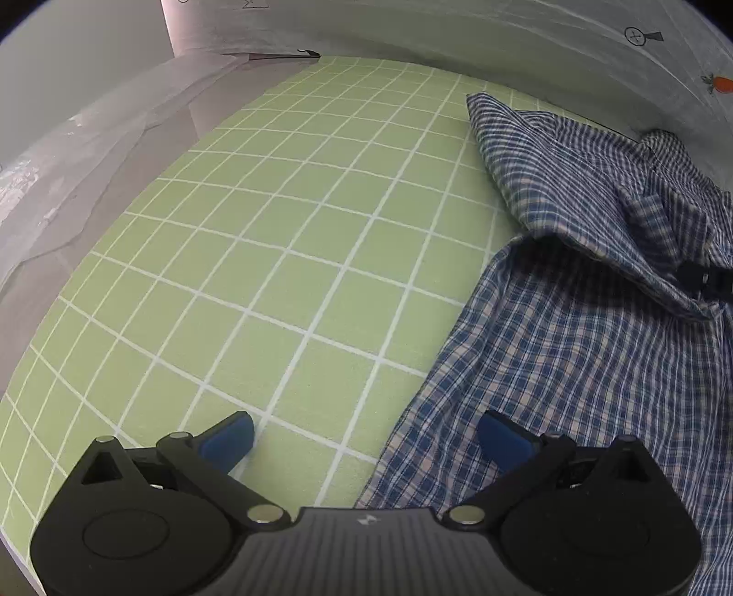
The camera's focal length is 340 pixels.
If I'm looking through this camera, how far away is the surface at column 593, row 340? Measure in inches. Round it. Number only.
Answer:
6
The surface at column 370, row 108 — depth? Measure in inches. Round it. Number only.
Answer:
12
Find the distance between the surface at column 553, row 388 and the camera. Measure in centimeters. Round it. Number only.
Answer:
15
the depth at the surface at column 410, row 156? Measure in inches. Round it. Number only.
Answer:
10
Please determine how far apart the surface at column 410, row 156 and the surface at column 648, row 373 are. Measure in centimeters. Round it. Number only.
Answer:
24
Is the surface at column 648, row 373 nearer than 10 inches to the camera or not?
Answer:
yes
